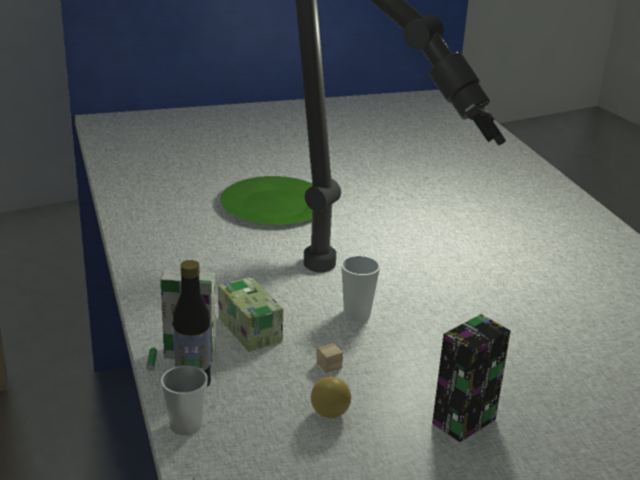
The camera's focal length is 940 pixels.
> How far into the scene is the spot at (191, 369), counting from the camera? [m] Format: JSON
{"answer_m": 1.48}
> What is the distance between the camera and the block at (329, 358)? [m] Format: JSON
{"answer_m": 1.62}
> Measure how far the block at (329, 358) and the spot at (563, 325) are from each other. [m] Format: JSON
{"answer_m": 0.49}
